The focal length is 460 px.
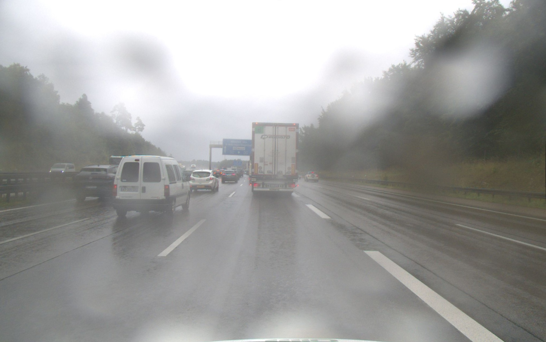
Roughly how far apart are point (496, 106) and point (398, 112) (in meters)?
27.5

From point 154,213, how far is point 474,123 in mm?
41368

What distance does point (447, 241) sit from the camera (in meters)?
10.3

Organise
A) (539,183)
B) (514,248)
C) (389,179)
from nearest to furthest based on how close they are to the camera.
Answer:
(514,248), (539,183), (389,179)

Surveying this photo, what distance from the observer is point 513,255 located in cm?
857

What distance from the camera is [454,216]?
1617 centimetres

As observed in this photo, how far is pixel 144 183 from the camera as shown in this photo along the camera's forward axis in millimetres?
13775

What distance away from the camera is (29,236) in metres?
10.2

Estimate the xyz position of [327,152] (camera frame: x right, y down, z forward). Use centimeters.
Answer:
(272, -83, 2521)

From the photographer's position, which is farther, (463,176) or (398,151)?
(398,151)

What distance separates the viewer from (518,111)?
126ft

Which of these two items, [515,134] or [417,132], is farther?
[417,132]

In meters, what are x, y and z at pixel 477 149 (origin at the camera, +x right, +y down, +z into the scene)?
(20.14, -1.78, 46.19)

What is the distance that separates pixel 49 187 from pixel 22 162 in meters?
64.3

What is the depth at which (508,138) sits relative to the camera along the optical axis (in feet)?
122

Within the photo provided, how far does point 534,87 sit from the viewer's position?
3559 centimetres

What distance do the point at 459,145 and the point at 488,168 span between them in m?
16.5

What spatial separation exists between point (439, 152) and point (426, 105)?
866 centimetres

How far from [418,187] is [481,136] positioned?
968cm

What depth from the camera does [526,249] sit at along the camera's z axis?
9.43 metres

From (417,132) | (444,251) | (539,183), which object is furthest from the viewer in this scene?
(417,132)

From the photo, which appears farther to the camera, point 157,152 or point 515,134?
point 515,134

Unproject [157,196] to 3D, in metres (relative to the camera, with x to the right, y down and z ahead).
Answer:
(-3.58, 0.81, 13.76)
